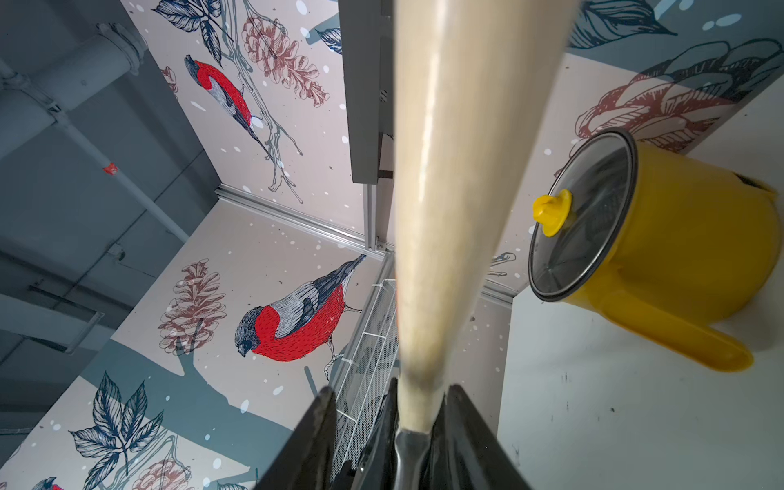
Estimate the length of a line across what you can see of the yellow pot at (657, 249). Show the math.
Actual size ≈ 15.1 cm
Opposite edges: (626, 329), (691, 158)
Apparent size = √((691 − 626)² + (329 − 158)²) = 183 px
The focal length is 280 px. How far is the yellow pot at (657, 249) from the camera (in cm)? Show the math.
Depth = focal length × actual size ÷ apparent size = 280 × 15.1 ÷ 183 = 23.1 cm
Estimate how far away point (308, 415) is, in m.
0.076
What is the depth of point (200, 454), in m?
0.597
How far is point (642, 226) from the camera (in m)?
0.214
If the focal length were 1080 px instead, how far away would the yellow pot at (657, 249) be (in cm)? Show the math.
Depth = focal length × actual size ÷ apparent size = 1080 × 15.1 ÷ 183 = 89.1 cm
